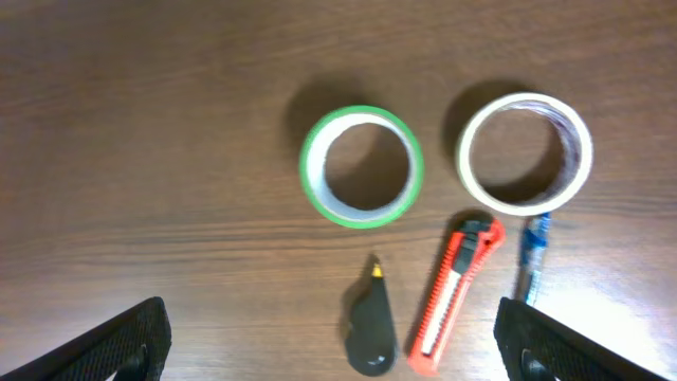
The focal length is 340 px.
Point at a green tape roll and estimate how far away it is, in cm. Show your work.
Pixel: (349, 116)
Edge pixels: (299, 167), (423, 167)
Apparent size = 423 − 299 = 124 px
Real size ≈ 9.0 cm
Distance = focal length × real size ÷ apparent size = 340 × 9.0 ÷ 124 = 24.7 cm
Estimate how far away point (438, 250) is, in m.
0.295
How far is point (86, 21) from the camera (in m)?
0.340
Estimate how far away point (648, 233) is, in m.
0.266
